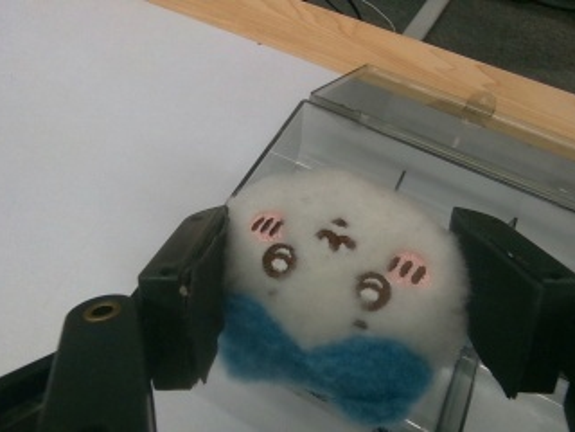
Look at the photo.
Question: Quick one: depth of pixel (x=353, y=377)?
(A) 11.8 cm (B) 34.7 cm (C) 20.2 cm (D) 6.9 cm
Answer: D

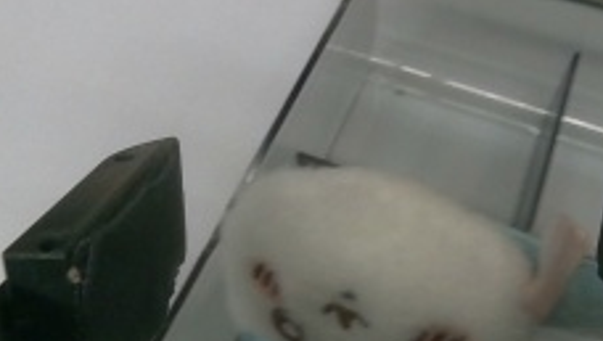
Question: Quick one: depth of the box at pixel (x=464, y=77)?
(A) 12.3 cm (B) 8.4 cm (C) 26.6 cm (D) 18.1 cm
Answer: D

